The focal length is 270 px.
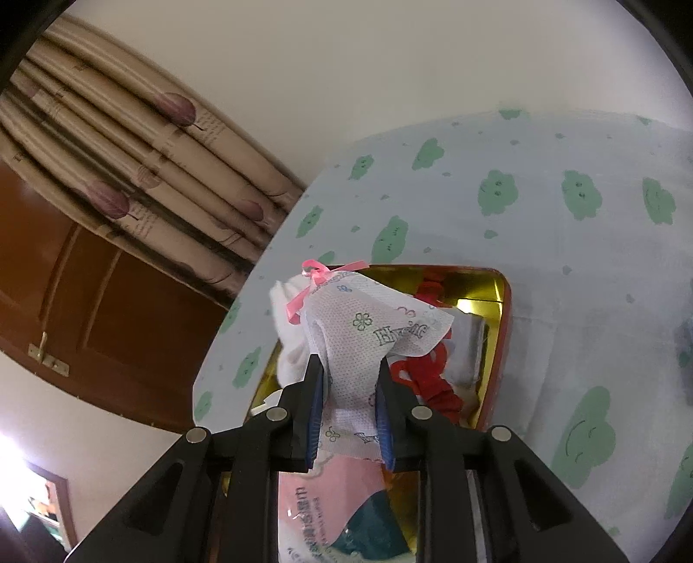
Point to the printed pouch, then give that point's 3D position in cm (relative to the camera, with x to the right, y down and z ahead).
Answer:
(368, 334), at (1.1, 1.8, 12.1)

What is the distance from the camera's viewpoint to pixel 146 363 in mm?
689

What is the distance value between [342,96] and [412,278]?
1.298ft

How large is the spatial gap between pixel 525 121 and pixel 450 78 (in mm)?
121

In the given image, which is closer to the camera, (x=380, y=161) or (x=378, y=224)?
(x=378, y=224)

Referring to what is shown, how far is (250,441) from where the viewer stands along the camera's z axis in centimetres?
6.3

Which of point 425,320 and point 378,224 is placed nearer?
point 425,320

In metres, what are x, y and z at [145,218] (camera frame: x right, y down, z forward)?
(-0.491, -0.187, 0.503)

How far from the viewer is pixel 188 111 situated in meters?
0.477

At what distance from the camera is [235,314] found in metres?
0.410

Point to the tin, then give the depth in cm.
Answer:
[505, 303], 13.5 cm

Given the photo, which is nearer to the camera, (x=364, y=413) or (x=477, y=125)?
(x=364, y=413)

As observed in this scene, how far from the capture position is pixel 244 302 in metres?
0.412

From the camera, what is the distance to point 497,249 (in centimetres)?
20.3

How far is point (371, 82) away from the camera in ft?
1.081

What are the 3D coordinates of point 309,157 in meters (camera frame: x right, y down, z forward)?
(-0.092, -0.348, 0.616)

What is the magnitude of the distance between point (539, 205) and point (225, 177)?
70.1 cm

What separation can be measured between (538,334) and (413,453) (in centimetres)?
14.9

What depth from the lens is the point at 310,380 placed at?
3.81 inches

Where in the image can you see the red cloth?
(427,377)
